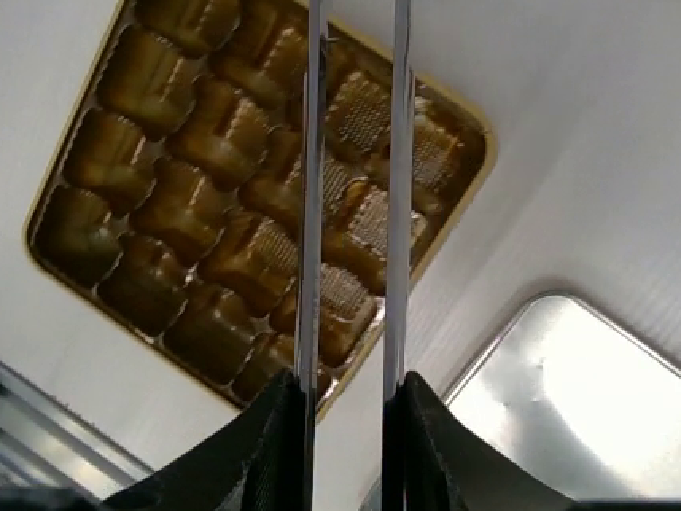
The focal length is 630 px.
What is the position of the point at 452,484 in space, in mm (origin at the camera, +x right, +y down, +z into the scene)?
(14, 29, 77)

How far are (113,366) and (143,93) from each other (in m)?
0.169

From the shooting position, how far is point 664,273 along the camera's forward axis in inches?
11.69

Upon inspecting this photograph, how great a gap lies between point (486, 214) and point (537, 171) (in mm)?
32

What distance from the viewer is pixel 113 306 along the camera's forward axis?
0.319 metres

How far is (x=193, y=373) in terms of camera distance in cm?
30.9

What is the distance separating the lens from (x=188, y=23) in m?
0.307

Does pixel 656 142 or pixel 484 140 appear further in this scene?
pixel 656 142

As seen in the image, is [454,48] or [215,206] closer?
[454,48]

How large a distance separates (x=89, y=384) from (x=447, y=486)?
0.365m

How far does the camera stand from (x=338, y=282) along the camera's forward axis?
314mm

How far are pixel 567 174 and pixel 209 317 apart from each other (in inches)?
7.69

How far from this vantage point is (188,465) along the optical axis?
0.085 meters

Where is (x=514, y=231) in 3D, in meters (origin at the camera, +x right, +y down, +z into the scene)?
(0.088, -0.012, 0.313)

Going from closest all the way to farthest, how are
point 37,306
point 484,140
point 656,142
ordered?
point 484,140 < point 656,142 < point 37,306

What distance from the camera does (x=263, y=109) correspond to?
0.320 m

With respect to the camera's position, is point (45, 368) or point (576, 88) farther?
point (45, 368)

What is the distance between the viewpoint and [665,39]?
0.932ft

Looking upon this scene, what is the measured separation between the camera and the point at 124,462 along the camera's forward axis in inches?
15.58

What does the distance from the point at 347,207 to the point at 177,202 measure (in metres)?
0.093

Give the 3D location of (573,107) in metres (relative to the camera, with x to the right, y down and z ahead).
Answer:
(0.111, -0.070, 0.298)

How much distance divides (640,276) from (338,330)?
0.497 feet

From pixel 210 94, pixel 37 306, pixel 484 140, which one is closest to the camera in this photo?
pixel 484 140
